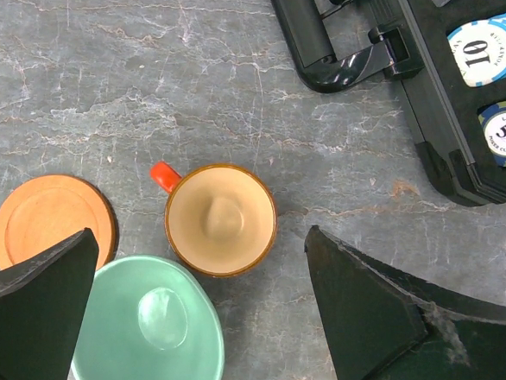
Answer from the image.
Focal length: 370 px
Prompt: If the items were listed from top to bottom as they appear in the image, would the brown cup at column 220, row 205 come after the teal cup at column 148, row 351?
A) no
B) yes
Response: A) no

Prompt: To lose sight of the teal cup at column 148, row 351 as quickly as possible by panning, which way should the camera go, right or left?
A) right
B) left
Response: A) right

